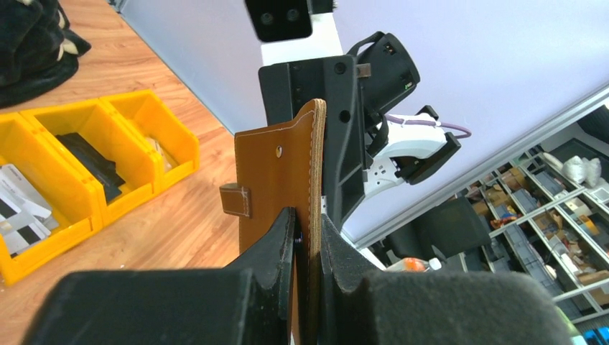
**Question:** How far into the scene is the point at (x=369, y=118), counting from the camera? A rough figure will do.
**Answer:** Estimated at 0.30 m.

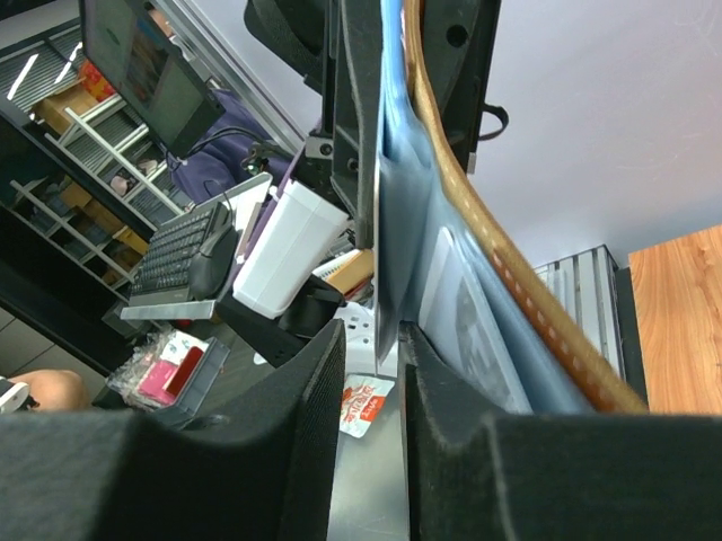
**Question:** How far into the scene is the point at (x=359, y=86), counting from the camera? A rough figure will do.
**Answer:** Estimated at 0.17 m.

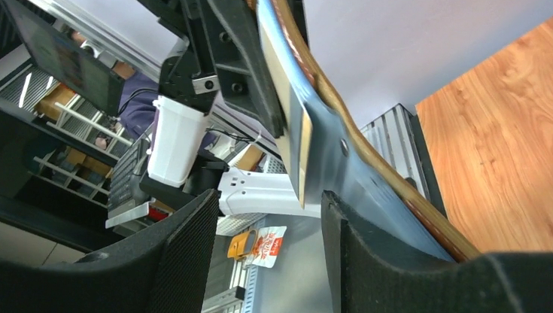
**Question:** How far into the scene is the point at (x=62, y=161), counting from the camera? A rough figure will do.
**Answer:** Estimated at 4.26 m.

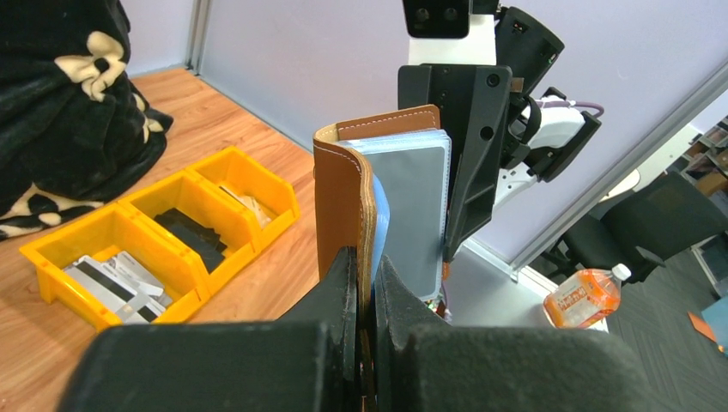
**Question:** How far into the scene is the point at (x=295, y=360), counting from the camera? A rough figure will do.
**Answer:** Estimated at 0.03 m.

